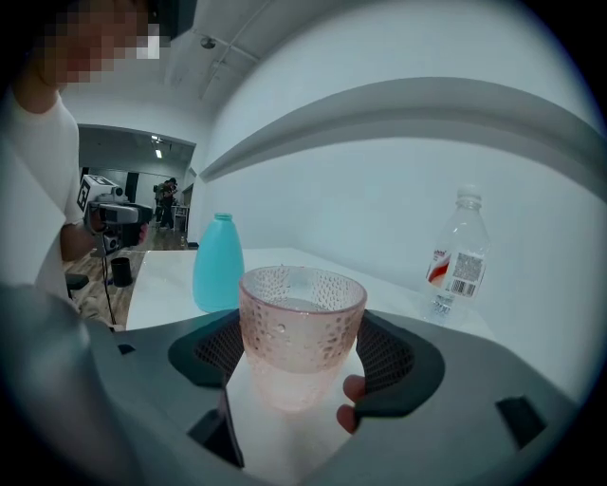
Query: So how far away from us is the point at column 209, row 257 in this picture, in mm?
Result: Approximately 174 mm.
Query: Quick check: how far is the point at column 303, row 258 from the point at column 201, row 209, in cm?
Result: Looks like 291.3 cm.
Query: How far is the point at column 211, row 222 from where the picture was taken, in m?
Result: Its depth is about 0.185 m.
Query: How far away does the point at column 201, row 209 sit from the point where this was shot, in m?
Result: Estimated at 2.524 m.
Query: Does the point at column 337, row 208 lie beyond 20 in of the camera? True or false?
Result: True.
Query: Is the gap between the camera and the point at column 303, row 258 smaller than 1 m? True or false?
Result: True.
